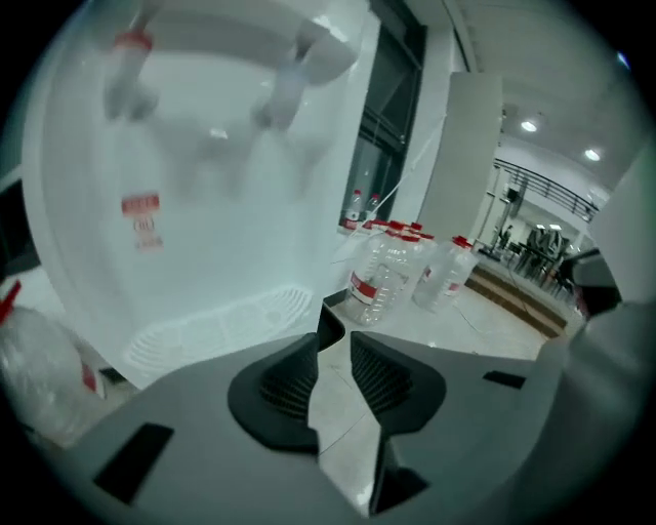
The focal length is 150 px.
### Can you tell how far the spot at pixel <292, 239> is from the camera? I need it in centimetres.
About 18.6 centimetres from the camera.

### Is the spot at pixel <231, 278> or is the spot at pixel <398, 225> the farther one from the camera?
The spot at pixel <398, 225> is deeper.

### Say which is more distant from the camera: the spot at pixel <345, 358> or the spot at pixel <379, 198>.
The spot at pixel <379, 198> is the farther one.

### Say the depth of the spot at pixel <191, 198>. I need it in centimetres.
About 10.1 centimetres from the camera.

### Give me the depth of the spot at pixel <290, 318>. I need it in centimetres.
It's about 18.0 centimetres away.

